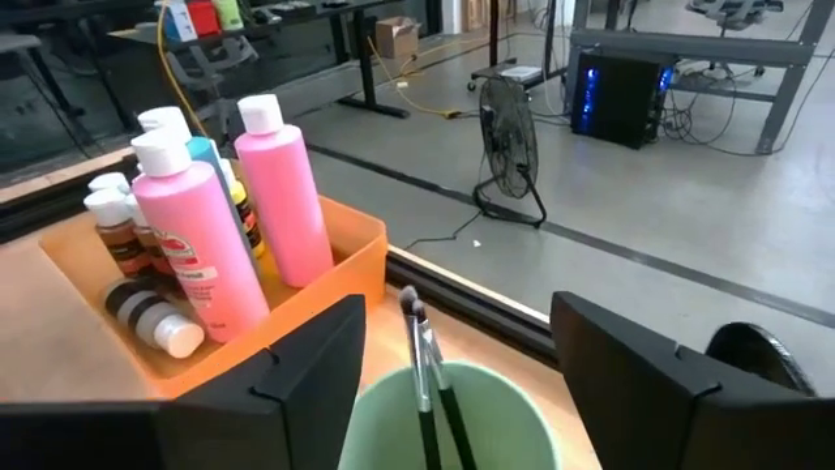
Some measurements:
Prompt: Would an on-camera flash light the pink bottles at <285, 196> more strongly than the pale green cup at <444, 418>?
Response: no

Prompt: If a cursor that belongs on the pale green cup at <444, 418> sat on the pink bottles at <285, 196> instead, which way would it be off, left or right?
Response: left

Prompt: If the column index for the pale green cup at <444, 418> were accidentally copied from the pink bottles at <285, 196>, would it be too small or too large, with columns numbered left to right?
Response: too small

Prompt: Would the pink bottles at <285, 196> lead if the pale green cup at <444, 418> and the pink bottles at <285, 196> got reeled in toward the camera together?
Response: no

